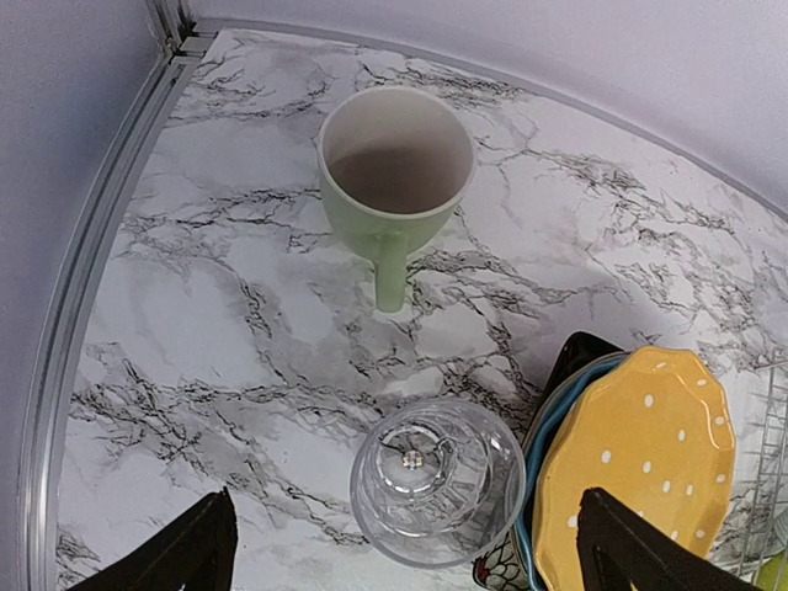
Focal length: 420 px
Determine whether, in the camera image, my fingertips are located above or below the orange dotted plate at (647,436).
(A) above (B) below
(B)
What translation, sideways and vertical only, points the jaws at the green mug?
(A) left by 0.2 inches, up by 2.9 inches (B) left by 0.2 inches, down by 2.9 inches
(A)
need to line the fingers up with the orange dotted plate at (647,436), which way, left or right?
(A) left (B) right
(B)
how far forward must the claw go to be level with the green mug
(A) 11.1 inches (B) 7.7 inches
(B)
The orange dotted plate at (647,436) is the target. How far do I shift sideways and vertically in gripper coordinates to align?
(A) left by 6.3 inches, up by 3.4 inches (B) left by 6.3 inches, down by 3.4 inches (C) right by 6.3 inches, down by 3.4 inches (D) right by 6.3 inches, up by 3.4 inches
(C)
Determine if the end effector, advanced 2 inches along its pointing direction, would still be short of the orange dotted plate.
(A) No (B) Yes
(B)
